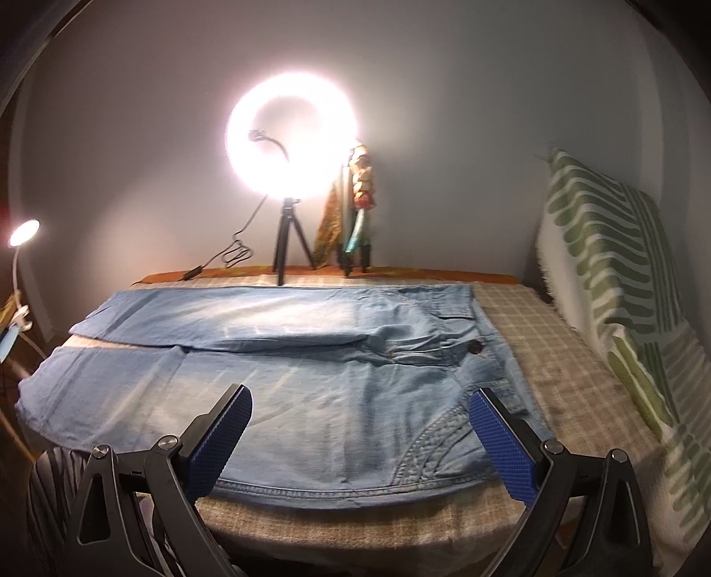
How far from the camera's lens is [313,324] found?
470 millimetres

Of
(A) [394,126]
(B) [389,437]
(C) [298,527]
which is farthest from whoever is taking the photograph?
(A) [394,126]

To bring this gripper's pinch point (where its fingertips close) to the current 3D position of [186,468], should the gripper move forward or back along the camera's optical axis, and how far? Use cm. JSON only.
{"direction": "back", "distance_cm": 7.2}

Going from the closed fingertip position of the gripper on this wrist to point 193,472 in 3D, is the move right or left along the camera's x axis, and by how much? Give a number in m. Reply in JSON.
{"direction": "left", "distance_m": 0.049}

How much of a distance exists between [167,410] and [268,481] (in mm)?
174

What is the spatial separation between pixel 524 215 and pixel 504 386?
618mm

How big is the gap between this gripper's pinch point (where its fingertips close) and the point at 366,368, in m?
0.251

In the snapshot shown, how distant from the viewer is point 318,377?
36.0 cm

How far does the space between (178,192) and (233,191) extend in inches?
6.45

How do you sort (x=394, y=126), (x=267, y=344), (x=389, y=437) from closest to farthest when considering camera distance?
(x=389, y=437) < (x=267, y=344) < (x=394, y=126)

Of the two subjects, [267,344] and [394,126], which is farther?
[394,126]

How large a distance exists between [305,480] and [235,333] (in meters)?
0.284

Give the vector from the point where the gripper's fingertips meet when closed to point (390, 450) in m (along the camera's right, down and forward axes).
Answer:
(0.032, 0.117, 0.134)

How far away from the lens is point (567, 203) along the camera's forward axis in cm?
56.4

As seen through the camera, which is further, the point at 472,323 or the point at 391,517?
the point at 472,323

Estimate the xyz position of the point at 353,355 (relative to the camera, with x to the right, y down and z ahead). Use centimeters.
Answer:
(-0.9, 7.2, 39.6)

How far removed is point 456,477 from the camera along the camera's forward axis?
8.93 inches

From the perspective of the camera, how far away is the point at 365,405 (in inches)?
12.61

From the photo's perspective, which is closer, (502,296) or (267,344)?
(267,344)

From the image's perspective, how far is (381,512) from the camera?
0.203m

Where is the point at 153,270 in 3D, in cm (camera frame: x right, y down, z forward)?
(-61.2, -10.4, 64.8)

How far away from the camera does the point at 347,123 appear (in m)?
0.490

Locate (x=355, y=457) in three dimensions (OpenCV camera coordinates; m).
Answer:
(-0.004, 0.157, 0.256)

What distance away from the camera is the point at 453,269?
773 mm

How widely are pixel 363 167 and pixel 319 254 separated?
253 millimetres

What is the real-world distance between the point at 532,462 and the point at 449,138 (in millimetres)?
708

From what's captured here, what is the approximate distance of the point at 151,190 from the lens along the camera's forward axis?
534mm
